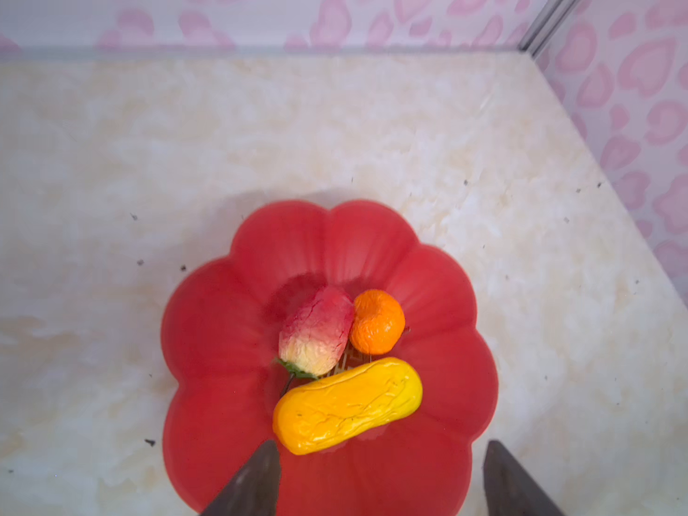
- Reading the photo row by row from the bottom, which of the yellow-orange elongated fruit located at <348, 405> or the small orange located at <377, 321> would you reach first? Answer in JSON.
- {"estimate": "the yellow-orange elongated fruit"}
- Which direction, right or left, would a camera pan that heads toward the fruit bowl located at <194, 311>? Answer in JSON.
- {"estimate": "left"}
